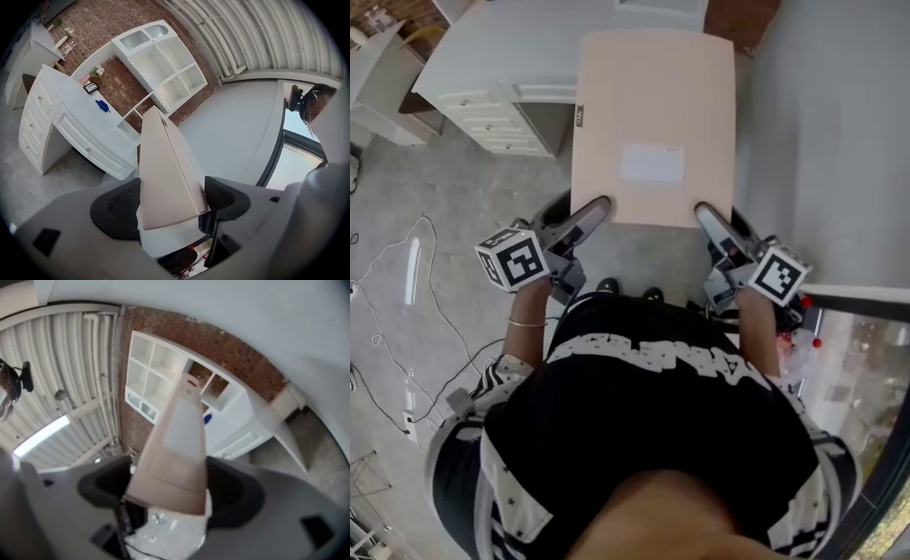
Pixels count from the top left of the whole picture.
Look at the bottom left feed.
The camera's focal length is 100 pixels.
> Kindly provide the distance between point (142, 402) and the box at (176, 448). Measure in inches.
It comes to 49.9 in.
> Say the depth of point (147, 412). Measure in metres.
Its depth is about 1.339 m.
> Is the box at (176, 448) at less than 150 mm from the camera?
Yes
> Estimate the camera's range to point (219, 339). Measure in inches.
The camera is 28.1 in from point (219, 339).
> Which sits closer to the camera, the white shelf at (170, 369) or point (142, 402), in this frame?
That's the white shelf at (170, 369).
